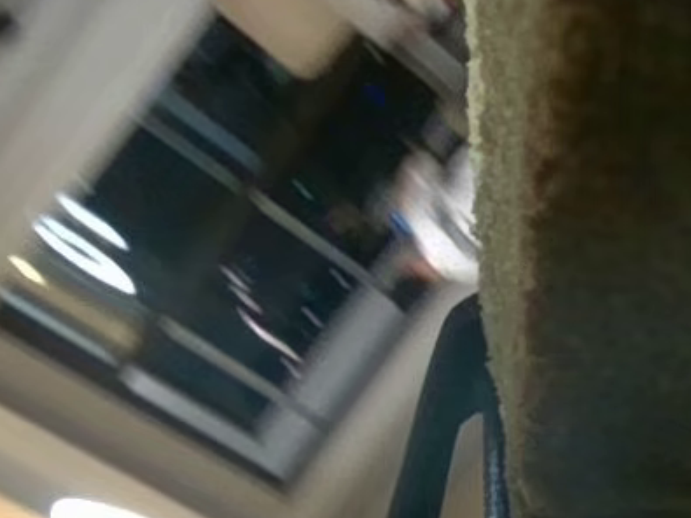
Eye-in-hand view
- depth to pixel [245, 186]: 4.73 m.
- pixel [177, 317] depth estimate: 4.85 m.
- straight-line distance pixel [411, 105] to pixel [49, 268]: 1.62 m.
